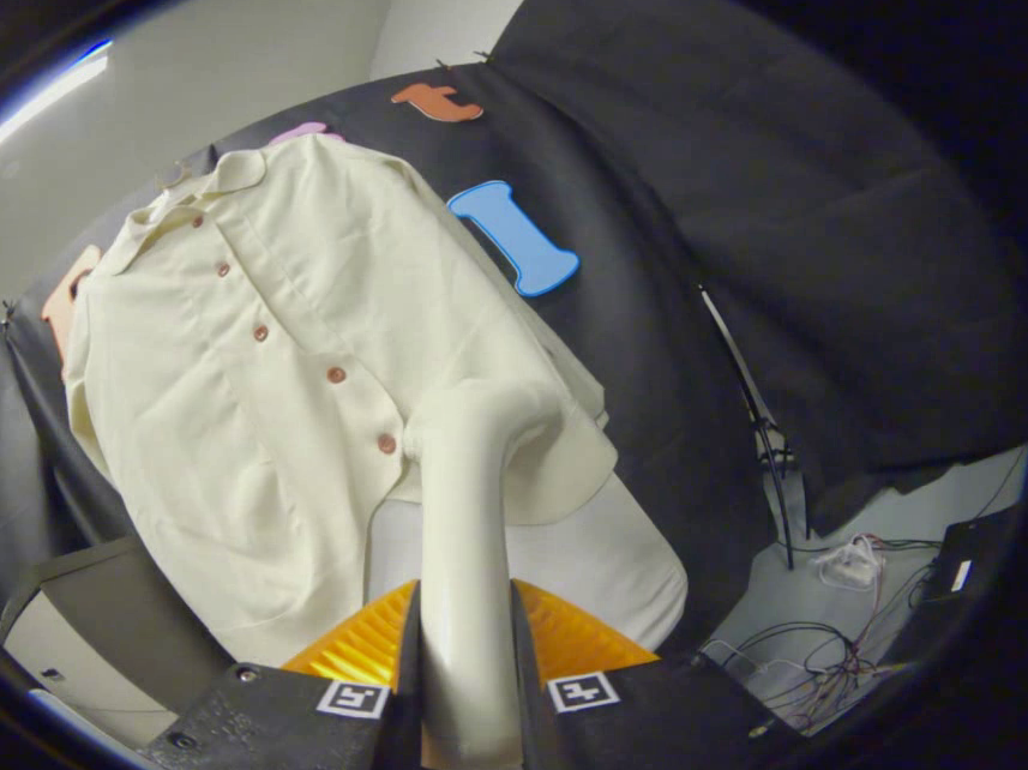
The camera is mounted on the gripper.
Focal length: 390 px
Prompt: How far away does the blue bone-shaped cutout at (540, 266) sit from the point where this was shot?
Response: 70.5 cm

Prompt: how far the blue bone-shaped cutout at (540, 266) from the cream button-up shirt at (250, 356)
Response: 59.2 cm

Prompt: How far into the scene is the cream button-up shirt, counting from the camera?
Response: 28.8 cm

